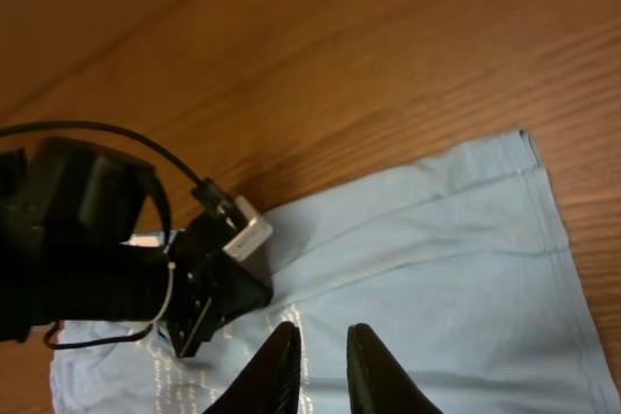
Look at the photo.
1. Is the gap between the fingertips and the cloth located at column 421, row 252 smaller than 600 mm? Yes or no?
yes
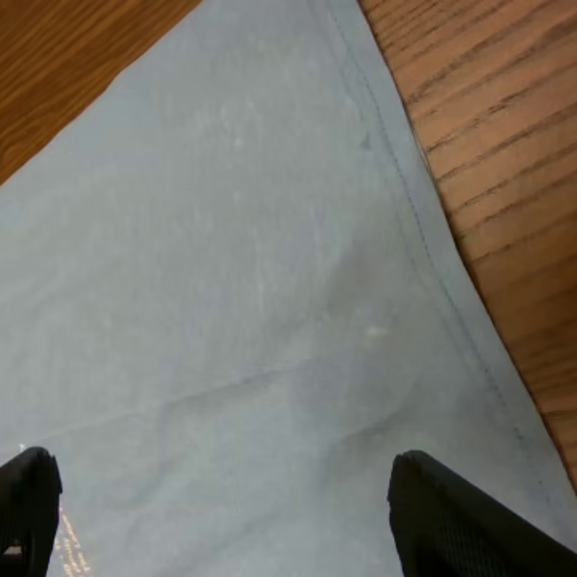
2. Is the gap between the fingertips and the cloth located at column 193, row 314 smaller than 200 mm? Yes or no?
yes
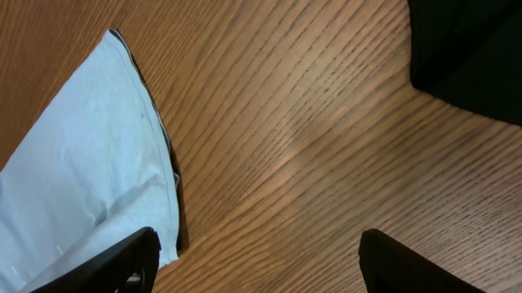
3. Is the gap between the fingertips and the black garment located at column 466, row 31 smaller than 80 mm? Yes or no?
no
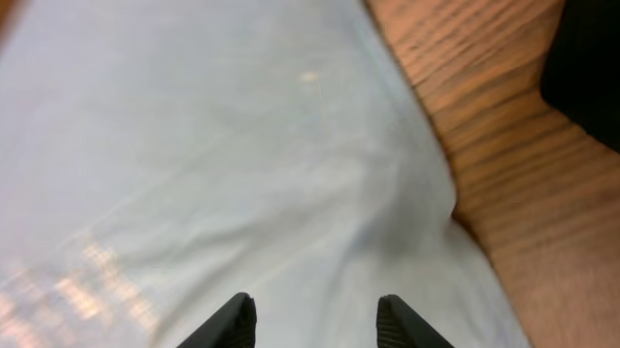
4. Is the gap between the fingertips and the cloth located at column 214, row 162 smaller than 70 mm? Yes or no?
no
